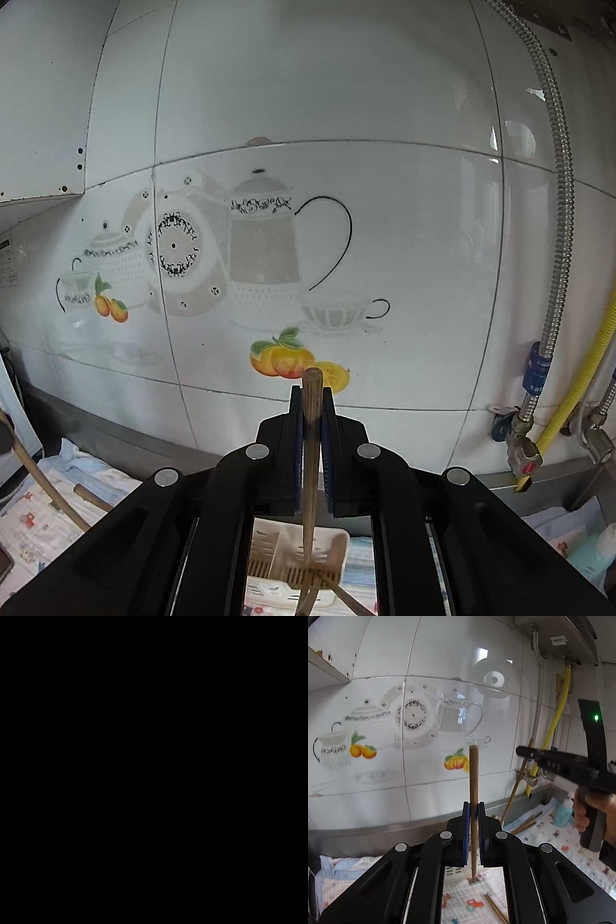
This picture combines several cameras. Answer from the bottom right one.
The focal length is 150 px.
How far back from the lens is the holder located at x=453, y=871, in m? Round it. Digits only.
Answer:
0.28
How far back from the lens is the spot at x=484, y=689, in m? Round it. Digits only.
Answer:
0.33
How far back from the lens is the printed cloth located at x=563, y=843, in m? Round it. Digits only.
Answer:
0.40
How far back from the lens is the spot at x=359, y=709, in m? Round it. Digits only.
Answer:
0.22
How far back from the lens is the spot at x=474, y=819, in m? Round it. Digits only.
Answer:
0.12
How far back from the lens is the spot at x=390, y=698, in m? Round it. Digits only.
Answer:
0.25
